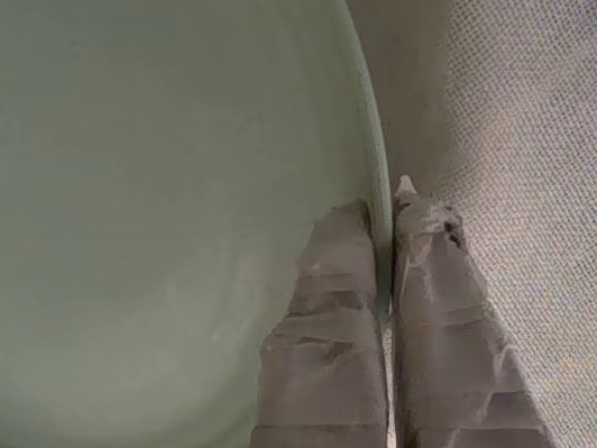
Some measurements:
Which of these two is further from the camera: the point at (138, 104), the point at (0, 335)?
The point at (0, 335).
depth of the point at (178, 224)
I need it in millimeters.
~184 millimetres.
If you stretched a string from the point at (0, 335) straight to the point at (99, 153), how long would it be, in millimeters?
~63 millimetres.
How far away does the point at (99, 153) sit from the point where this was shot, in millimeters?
~187 millimetres.
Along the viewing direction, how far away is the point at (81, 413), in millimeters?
~202 millimetres.
